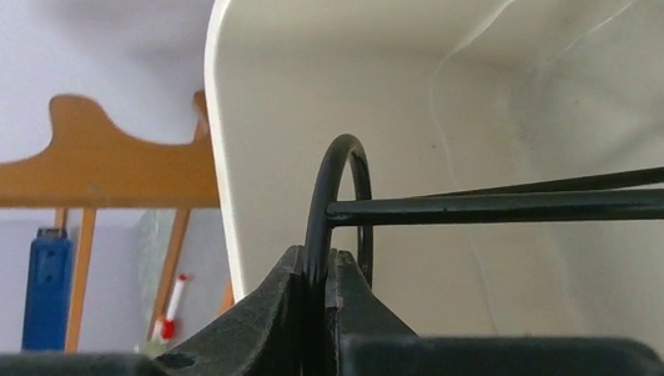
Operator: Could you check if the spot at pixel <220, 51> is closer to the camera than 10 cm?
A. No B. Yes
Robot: A.
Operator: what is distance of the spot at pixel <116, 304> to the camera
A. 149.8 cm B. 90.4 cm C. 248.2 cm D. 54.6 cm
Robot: B.
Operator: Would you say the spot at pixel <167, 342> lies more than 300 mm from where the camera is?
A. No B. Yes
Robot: B.
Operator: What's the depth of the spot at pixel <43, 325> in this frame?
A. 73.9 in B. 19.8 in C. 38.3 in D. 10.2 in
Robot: B.
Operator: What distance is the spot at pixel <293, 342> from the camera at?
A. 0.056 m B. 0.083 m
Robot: B.
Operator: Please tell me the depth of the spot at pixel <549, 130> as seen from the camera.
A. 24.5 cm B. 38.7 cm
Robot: A.
